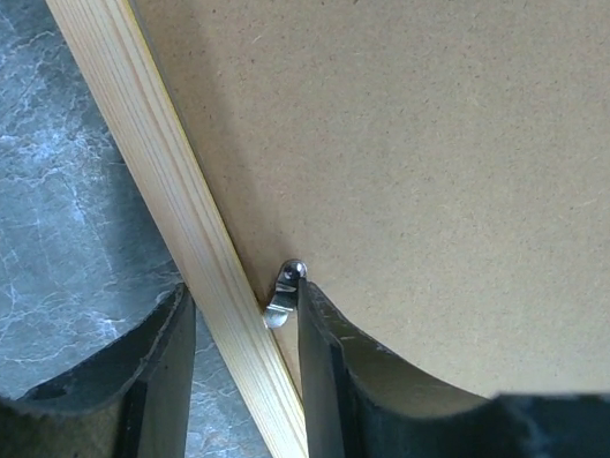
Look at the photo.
| fingers to the plain brown backing board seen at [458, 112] forward along the gripper's pointing direction | 3 centimetres |
| side shift to align with the small metal clip | right by 1 centimetre |
| the small metal clip camera distance | 15 centimetres |
| the plain brown backing board left-right offset from the gripper axis | right by 6 centimetres |
